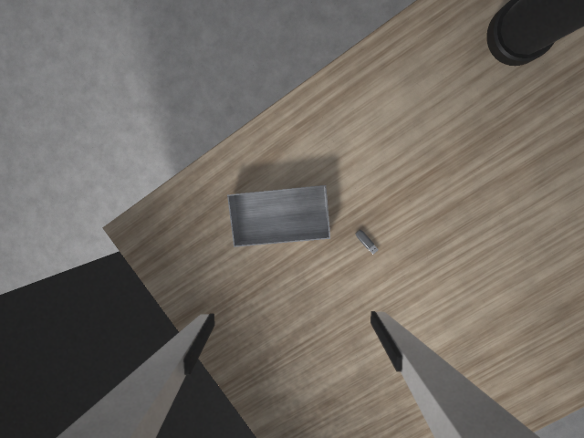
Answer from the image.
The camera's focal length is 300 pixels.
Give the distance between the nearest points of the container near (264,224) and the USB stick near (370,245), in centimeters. 4.2 cm.
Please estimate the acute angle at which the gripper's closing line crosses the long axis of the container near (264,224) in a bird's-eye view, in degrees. 5 deg.
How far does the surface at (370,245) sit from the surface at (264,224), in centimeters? 17.7 cm.
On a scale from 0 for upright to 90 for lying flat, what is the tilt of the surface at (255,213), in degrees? 90 deg.
